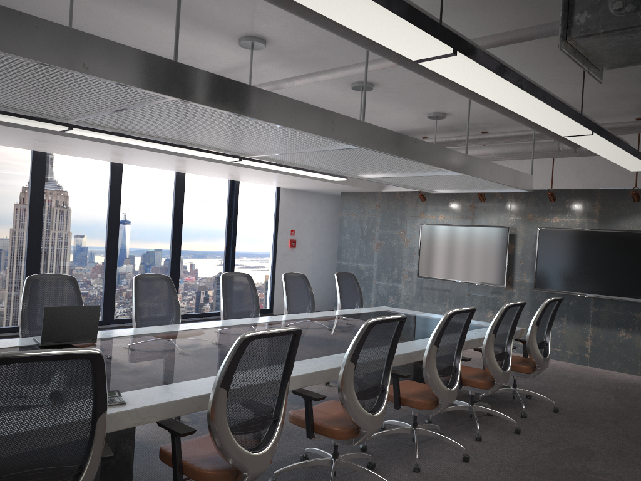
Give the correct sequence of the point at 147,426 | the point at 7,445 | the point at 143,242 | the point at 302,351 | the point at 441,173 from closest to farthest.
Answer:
1. the point at 7,445
2. the point at 302,351
3. the point at 147,426
4. the point at 441,173
5. the point at 143,242

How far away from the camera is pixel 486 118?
7537mm

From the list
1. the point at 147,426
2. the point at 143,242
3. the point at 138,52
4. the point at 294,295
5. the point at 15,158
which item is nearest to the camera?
the point at 138,52

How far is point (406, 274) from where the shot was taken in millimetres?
10026

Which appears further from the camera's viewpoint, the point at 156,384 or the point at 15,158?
the point at 15,158

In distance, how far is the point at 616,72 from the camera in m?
5.33

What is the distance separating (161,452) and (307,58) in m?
3.94

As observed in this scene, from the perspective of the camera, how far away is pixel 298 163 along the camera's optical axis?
17.7ft

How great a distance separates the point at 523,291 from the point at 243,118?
646 centimetres

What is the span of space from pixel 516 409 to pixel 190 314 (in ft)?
19.5

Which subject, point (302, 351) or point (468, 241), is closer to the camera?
point (302, 351)

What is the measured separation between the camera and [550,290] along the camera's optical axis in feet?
26.9

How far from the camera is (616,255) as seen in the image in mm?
7617

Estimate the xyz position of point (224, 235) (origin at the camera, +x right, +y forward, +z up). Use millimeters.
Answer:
(-1768, 10215, 98)

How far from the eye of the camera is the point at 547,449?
4489 mm

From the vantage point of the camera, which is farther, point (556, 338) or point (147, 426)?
point (556, 338)

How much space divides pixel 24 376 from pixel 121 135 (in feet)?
12.8

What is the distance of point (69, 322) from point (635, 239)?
7013 mm

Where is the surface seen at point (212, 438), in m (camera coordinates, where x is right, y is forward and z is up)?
(-0.51, 2.60, -0.93)

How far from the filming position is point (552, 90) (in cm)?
603

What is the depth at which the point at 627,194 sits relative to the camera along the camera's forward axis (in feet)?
25.1

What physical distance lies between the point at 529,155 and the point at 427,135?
225 centimetres

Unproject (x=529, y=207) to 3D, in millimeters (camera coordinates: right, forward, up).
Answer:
(3232, 8569, 507)
